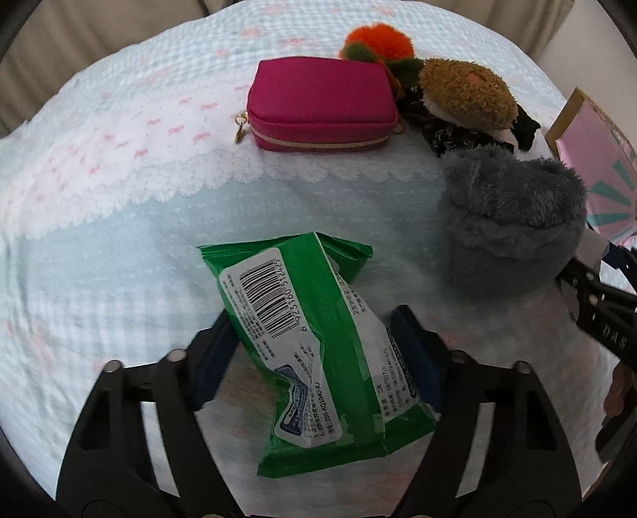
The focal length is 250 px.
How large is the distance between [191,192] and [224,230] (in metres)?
0.040

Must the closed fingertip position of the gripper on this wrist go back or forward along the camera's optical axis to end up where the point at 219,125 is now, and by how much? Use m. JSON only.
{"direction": "forward", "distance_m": 0.036}

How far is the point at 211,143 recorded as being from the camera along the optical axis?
0.157 metres

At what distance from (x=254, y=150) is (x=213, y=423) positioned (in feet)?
0.543

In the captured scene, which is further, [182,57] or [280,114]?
[182,57]

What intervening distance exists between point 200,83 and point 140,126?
0.253 ft

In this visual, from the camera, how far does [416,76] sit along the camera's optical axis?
153 millimetres

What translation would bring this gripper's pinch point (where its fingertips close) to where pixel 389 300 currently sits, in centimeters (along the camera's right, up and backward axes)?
(3.5, 0.9, 1.3)

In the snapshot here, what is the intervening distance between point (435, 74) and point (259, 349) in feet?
0.590

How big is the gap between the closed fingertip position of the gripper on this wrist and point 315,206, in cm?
5.9

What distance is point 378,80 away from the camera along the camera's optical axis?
0.140 m

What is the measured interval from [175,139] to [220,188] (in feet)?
0.248

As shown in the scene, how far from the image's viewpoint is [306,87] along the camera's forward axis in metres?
0.134

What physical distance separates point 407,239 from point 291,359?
0.088 meters

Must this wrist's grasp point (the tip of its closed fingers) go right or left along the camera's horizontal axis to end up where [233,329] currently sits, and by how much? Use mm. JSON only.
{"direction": "left", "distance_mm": 36}

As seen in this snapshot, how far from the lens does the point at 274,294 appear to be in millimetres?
91

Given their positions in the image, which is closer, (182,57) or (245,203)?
(245,203)

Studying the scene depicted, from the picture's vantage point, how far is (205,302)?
0.114m

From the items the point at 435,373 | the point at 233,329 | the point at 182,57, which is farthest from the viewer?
the point at 182,57

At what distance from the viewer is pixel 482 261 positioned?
0.344 ft

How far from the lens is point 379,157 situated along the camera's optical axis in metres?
0.155

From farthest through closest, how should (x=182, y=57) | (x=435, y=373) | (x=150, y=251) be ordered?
(x=182, y=57)
(x=150, y=251)
(x=435, y=373)

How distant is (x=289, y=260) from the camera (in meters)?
0.094

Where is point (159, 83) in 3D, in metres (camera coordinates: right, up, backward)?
(-0.199, 0.205, -0.203)

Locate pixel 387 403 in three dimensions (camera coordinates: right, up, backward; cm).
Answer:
(2.5, -5.8, -7.7)

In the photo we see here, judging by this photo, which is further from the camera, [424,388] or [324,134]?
[324,134]

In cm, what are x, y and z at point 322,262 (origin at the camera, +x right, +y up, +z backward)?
(0.1, -0.5, -9.2)
